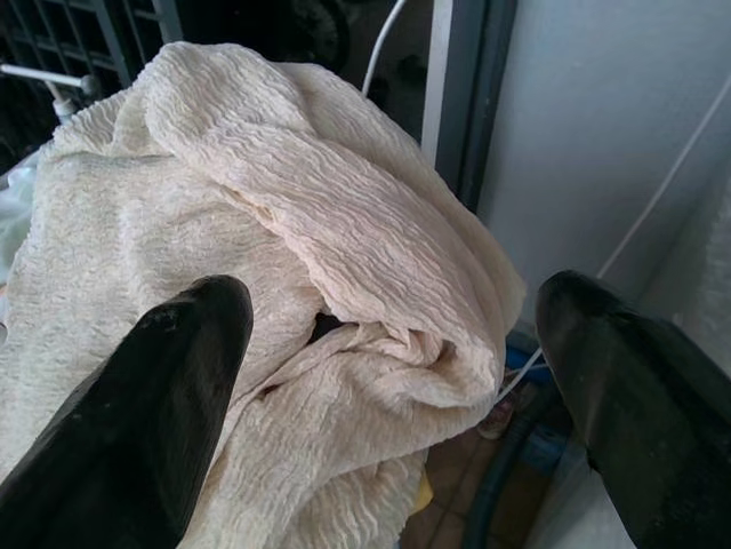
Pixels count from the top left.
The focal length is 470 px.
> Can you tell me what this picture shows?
Two dark gripper fingers reach toward a crinkled, cream-coloured piece of fabric bunched up in a cluttered space beside a pale wall.
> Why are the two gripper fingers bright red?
They aren't red; they're black.
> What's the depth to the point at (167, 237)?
7.7 inches
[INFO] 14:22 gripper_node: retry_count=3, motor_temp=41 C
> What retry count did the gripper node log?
The logged retry count was 3.
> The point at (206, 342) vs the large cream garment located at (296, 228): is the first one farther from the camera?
No
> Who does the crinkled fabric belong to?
I can't tell from the photo who owns it.
